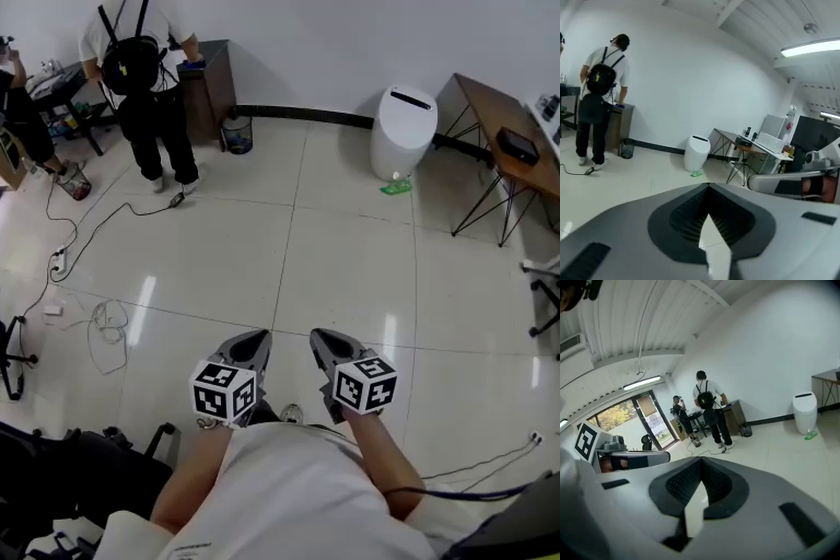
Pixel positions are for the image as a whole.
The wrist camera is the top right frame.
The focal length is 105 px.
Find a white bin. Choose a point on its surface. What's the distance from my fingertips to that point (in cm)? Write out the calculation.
Where the fingertips would meet: at (713, 179), depth: about 11.0 cm
White bin: at (697, 154), depth: about 154.6 cm
Forward = object depth - fingertip depth = 154.6 - 11.0 = 143.6 cm
Right of the fingertips: about -13.5 cm
Down from the fingertips: about 29.3 cm
Straight-line distance = sqrt(forward^2 + right^2 + down^2) = sqrt(143.6^2 + (-13.5)^2 + 29.3^2) = 147.2 cm
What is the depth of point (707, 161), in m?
2.250
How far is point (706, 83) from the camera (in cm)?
187.7
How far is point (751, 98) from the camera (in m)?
2.295
